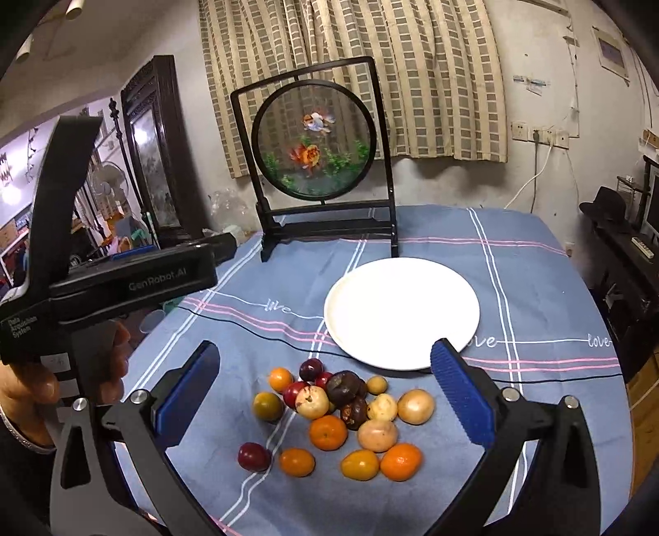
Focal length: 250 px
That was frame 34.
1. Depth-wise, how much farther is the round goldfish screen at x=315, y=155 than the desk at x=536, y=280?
180 millimetres
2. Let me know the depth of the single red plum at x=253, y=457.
224 millimetres
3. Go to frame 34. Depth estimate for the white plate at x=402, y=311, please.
412 millimetres
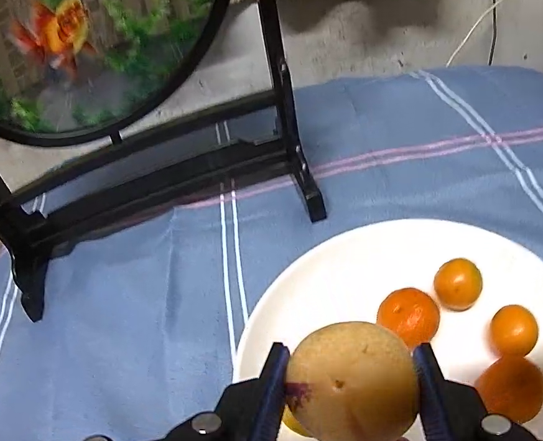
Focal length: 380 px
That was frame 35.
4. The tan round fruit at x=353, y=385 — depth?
91 millimetres
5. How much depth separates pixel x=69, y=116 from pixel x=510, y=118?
76 millimetres
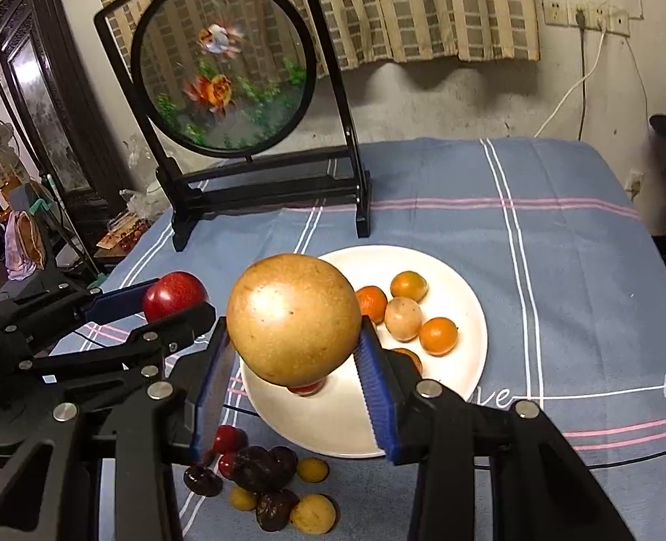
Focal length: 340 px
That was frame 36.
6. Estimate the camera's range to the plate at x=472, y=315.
327 millimetres
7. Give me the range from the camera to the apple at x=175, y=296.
171 millimetres
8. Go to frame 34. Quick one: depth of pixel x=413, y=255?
545 millimetres
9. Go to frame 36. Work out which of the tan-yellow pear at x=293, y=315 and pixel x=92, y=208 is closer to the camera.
the tan-yellow pear at x=293, y=315
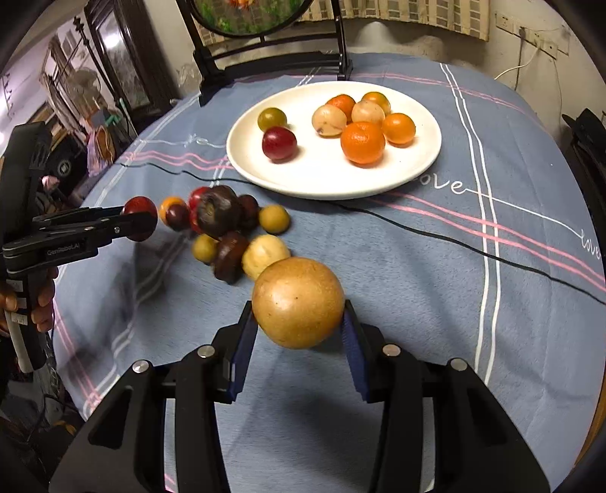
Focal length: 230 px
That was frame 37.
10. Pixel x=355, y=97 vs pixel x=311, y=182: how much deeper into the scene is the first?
64 millimetres
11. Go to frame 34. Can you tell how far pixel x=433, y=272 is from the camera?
450 millimetres
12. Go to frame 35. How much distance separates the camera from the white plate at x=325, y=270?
292 millimetres
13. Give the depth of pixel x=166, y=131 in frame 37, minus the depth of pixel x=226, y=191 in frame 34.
-1058 millimetres
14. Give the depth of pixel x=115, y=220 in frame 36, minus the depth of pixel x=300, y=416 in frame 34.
1009 millimetres
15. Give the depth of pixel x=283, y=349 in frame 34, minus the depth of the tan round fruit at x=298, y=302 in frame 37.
301 millimetres
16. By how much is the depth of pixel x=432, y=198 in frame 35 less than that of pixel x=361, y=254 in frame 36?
78 millimetres
